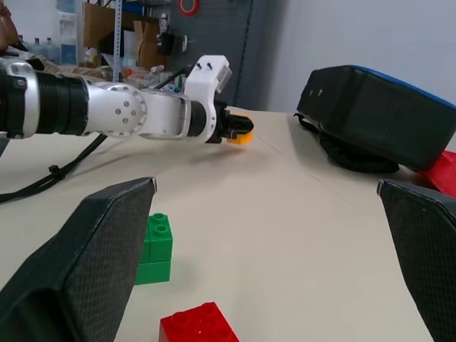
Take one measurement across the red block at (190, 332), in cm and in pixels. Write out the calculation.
Actual size: about 3.8 cm
Edges: (159, 332), (232, 332)
Size in pixels = 232 - 159 = 73 px
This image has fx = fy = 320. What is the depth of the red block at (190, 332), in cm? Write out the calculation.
Distance = focal length * actual size / size in pixels = 320 * 3.8 / 73 = 16.7 cm
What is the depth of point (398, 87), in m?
0.50
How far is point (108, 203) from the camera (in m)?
0.07
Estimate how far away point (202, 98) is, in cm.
43.6
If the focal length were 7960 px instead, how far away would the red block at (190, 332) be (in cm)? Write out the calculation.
Distance = focal length * actual size / size in pixels = 7960 * 3.8 / 73 = 414.4 cm
